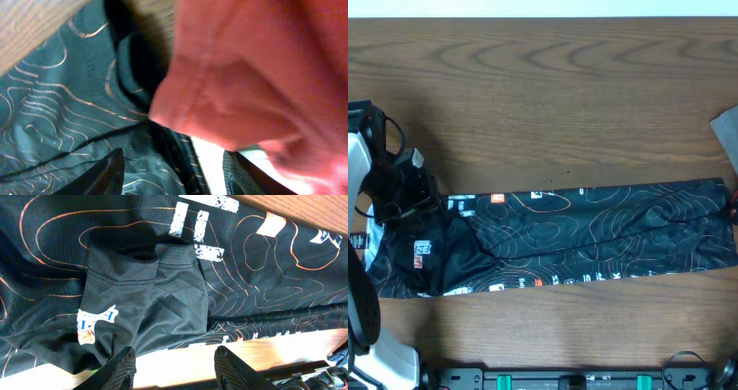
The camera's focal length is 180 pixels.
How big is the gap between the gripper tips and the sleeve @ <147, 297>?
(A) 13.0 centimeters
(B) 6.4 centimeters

(B)

